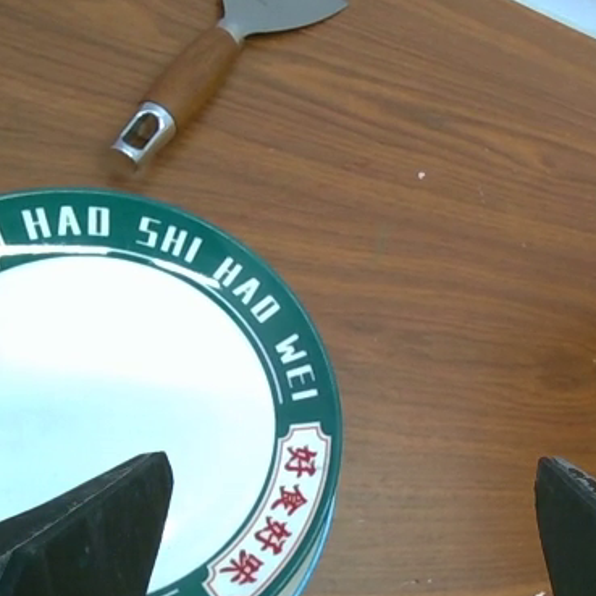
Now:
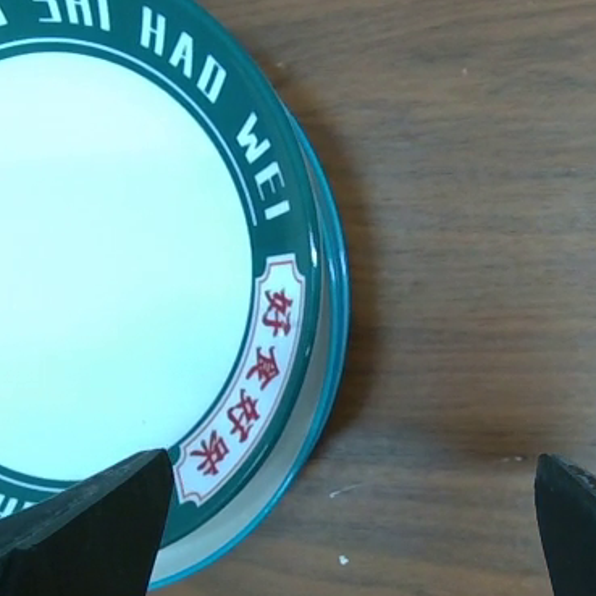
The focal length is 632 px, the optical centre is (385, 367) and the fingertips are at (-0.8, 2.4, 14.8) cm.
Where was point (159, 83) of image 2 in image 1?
[220, 304]
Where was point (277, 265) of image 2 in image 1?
[300, 430]
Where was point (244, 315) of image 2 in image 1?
[266, 464]
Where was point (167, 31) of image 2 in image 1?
[239, 274]
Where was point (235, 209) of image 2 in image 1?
[263, 391]
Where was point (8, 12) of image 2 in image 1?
[114, 229]
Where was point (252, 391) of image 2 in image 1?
[279, 517]
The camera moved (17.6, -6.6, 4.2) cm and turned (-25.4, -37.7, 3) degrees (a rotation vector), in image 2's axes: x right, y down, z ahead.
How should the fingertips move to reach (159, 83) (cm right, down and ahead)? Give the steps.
In image 1: (220, 304)
Lens distortion: small
Without the rotation = (220, 304) rotated by (25.4, 37.7, -3) degrees = (658, -40)
Shift in x = 658 - 159 = 499 px
Pixels from centre = 658 - 385 = 273 px
Depth = (focal length * move right - pixels from centre * move ahead) / shift = (632 * 17.6 - 273 * 4.2) / 499 = (11123.2 - 1146.6) / 499 = 9976.6 / 499 = 20.0 cm
Right of the camera = (x - centre x) * depth / focal length = (159 - 385) * 20.0 / 632 = -7.2 cm
Down from the camera = (y - centre y) * depth / focal length = (83 - 367) * 20.0 / 632 = -9.0 cm
From the fingertips = (right, down, depth) - fingertips = (-7.2, -9.0, 20.0) - (-0.8, 2.4, 14.8) = (-6.4, -11.4, 5.2) cm
Would closing now pinch that exact spot? no
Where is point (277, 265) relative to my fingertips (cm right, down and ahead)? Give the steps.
In image 1: (300, 430)
Lens distortion: small
Without the rotation = (300, 430) rotated by (25.4, 37.7, -3) degrees = (764, 108)
Shift in x = 764 - 277 = 487 px
Pixels from centre = 764 - 385 = 379 px
Depth = (focal length * move right - pixels from centre * move ahead) / shift = (632 * 17.6 - 379 * 4.2) / 487 = (11123.2 - 1591.8) / 487 = 9531.4 / 487 = 19.6 cm
Right of the camera = (x - centre x) * depth / focal length = (277 - 385) * 19.6 / 632 = -3.3 cm
Down from the camera = (y - centre y) * depth / focal length = (265 - 367) * 19.6 / 632 = -3.2 cm
From the fingertips = (right, down, depth) - fingertips = (-3.3, -3.2, 19.6) - (-0.8, 2.4, 14.8) = (-2.5, -5.6, 4.8) cm
Would closing now pinch that exact spot? no
